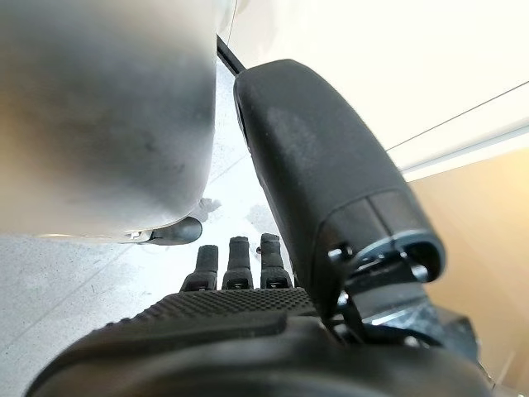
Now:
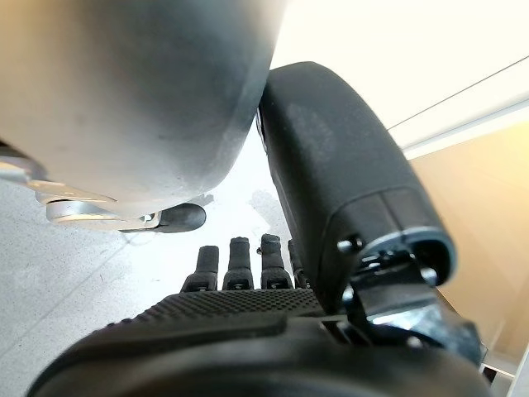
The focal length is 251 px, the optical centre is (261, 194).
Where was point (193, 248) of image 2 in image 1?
[187, 262]
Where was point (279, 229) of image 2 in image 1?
hidden
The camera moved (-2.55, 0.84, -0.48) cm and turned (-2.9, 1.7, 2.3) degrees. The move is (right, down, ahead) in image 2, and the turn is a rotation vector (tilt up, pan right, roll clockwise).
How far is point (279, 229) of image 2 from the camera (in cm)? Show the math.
Match in image 1: hidden, so can't triangulate
Estimated depth: about 75.3 cm
